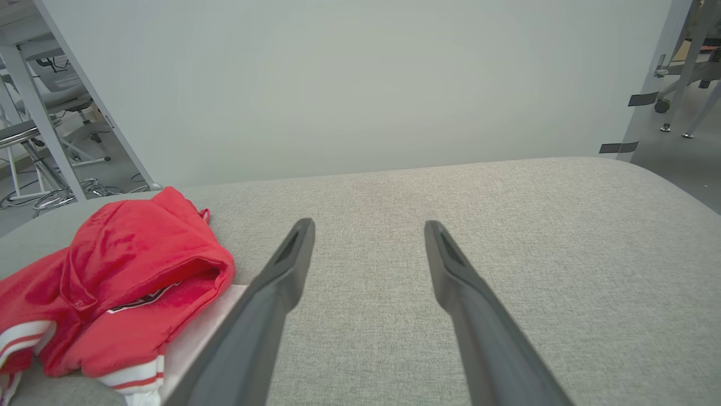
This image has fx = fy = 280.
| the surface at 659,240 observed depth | 24.0 cm |
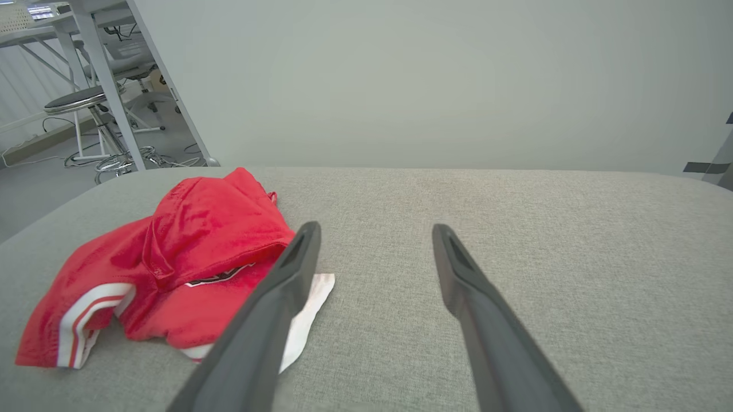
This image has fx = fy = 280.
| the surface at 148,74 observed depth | 208.0 cm |
